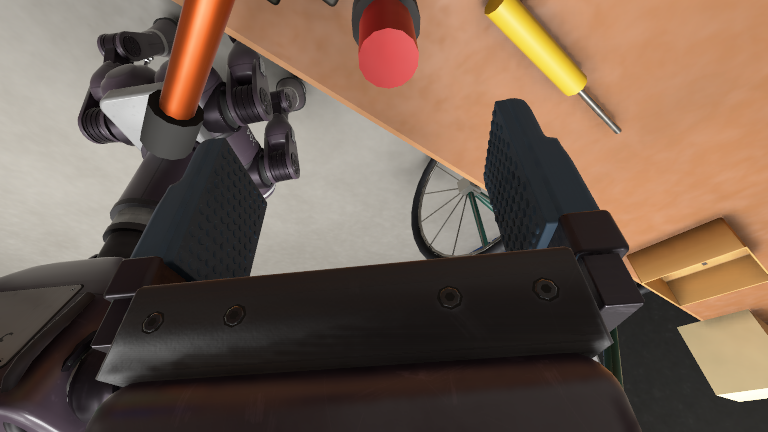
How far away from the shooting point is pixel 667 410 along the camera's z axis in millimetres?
1948

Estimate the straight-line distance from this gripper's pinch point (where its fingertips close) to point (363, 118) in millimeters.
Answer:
1443

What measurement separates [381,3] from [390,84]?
54mm

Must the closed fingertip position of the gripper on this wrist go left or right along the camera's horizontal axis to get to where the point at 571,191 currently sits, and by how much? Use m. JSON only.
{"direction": "right", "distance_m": 0.054}

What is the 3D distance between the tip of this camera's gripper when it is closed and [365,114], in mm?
384

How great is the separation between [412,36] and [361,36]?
35mm

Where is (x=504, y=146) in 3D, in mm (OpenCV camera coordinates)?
(38, -22, 105)

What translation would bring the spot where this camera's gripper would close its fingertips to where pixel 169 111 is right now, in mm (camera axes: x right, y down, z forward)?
(-225, -91, 227)

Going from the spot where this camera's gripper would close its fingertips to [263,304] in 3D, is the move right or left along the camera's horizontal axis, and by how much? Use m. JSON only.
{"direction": "left", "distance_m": 0.017}

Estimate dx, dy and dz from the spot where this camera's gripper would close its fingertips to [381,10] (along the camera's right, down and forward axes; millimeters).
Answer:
(6, -114, 88)

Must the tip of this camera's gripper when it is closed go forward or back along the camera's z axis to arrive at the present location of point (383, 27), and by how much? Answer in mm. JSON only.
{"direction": "forward", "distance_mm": 72}

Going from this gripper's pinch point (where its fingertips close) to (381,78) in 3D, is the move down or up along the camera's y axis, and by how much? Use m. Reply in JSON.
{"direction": "up", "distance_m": 0.072}

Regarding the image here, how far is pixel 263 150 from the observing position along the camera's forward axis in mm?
1045

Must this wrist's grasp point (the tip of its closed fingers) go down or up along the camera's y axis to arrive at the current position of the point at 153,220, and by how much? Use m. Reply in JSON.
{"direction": "down", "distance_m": 0.024}

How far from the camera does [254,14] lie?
380 mm

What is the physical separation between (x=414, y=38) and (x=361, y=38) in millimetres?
35

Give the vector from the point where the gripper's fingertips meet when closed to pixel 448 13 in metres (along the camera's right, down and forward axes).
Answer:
(0.083, -0.215, 0.256)

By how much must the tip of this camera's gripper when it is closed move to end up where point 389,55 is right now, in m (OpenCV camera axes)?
(0.011, -0.081, 0.083)

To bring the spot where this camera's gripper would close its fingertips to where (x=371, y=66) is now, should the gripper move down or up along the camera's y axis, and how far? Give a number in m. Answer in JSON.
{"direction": "up", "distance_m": 0.077}

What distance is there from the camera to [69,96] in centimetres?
137.9
